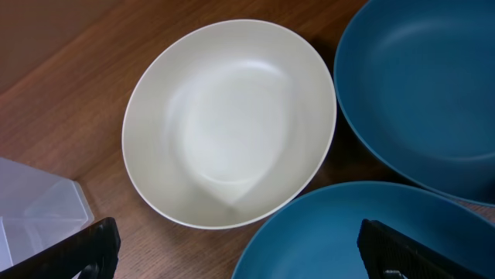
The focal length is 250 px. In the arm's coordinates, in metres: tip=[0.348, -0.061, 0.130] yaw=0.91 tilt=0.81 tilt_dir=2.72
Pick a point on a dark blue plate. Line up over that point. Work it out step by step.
Dark blue plate: at (303, 246)
Going straight down, the gripper lands at: (279, 230)
Gap right in the image ≈ 0.016 m
Gap up in the image ≈ -0.013 m
Image right, in the arm's axes = (cos(yaw), sin(yaw)) = (cos(0.91), sin(0.91)) = (0.614, 0.790)
Image up, in the arm's axes = (-sin(yaw), cos(yaw)) = (-0.790, 0.614)
Move = gap right × image right + gap up × image up = 0.016 × (0.614, 0.790) + (-0.013) × (-0.790, 0.614) = (0.020, 0.005) m
New position = tip + move = (0.348, -0.061) + (0.020, 0.005) = (0.368, -0.056) m
Distance to move = √(0.020² + 0.005²) = 0.021 m
Lined up already (within 0.02 m)? 0.021 ≥ 0.02, so no
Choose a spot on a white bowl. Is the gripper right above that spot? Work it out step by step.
White bowl: at (230, 113)
Going straight down, the gripper lands at: (279, 230)
Gap right in the image ≈ -0.053 m
Gap up in the image ≈ 0.121 m
Image right, in the arm's axes = (cos(yaw), sin(yaw)) = (cos(0.91), sin(0.91)) = (0.614, 0.790)
Image up, in the arm's axes = (-sin(yaw), cos(yaw)) = (-0.790, 0.614)
Move = gap right × image right + gap up × image up = -0.053 × (0.614, 0.790) + 0.121 × (-0.790, 0.614) = (-0.128, 0.032) m
New position = tip + move = (0.348, -0.061) + (-0.128, 0.032) = (0.220, -0.029) m
Distance to move = √((-0.128)² + 0.032²) = 0.132 m
Lined up (within 0.02 m)? 0.132 ≥ 0.02, so no
